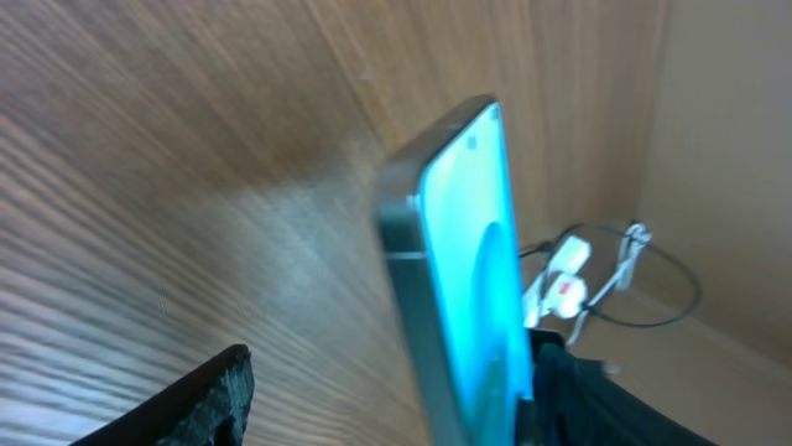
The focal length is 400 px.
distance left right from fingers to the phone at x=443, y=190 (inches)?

Right: 0.3 inches

